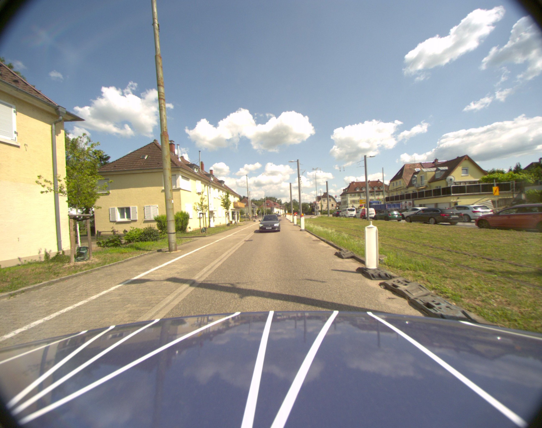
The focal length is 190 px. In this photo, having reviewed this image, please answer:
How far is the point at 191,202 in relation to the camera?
20.5m

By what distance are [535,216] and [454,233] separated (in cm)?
315

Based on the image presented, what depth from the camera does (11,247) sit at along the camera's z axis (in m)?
6.73

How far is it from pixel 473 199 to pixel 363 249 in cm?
3110

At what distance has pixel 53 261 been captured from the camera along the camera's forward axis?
7.71 m

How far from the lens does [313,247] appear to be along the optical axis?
8959mm

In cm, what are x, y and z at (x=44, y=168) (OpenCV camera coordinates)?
(-928, -195, 778)

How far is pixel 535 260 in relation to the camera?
232 inches

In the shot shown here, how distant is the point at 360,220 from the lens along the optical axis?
26.3 meters

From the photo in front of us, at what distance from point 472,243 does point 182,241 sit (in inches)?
601

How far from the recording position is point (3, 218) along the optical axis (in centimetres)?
655

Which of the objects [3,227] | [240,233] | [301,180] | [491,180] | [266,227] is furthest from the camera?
[491,180]

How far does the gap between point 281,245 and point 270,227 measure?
5.48m

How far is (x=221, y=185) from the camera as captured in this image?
112 feet

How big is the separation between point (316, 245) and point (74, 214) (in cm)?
961

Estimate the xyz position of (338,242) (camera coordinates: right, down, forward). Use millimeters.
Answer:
(3114, 1241, 8946)

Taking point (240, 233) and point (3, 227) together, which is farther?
point (240, 233)

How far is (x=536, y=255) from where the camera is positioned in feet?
21.3

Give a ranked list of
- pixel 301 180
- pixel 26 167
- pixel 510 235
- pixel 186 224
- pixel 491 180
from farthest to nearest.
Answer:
1. pixel 491 180
2. pixel 301 180
3. pixel 186 224
4. pixel 510 235
5. pixel 26 167

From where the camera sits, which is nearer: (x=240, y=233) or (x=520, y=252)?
(x=520, y=252)

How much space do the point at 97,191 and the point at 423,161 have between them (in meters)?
63.1

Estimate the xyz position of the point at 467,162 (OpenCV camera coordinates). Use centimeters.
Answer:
(3415, -943, 3324)
